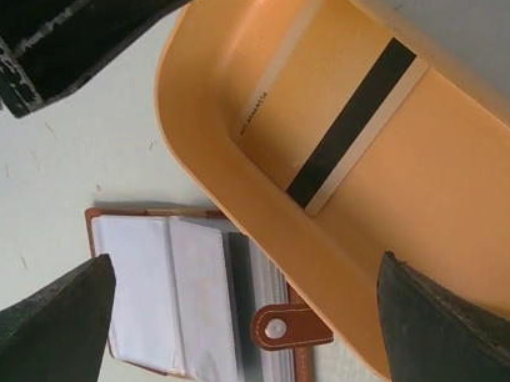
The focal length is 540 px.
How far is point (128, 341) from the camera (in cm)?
34.2
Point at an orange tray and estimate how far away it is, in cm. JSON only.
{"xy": [349, 144], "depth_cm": 23.5}
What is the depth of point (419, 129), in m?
0.22
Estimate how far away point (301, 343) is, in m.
0.25
